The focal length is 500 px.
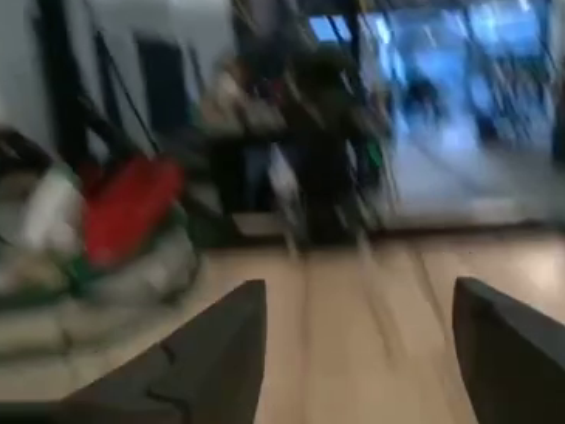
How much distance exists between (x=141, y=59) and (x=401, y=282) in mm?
4568

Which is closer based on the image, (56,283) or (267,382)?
(56,283)

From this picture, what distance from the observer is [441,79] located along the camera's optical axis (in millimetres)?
4882

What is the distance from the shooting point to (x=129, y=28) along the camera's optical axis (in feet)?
15.142

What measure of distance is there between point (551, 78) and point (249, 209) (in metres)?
4.487

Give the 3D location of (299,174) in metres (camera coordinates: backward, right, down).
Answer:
(-0.743, 0.026, -0.056)

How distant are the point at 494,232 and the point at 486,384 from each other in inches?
29.76

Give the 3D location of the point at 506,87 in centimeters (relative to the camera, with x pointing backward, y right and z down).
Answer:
(-481.0, 222.0, -123.1)

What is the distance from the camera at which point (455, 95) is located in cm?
492.2

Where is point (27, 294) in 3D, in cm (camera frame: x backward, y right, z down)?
(-34.1, -16.8, 5.5)

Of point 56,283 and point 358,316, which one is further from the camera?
point 358,316

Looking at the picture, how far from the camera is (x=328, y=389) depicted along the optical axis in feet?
1.414

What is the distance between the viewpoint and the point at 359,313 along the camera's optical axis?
22.17 inches

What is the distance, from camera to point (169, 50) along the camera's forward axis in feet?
15.435

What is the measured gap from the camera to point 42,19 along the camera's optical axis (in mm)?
722

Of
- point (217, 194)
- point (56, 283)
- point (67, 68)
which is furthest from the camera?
point (217, 194)

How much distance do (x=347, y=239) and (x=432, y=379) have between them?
0.355 m

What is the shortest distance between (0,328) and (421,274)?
48.3 centimetres

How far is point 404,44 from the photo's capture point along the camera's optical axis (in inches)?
189.48

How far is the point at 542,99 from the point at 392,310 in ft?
16.305

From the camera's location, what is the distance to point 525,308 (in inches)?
3.36

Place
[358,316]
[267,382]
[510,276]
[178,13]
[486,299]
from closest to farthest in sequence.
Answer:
[486,299] → [267,382] → [358,316] → [510,276] → [178,13]

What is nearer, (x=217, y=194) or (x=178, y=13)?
(x=217, y=194)
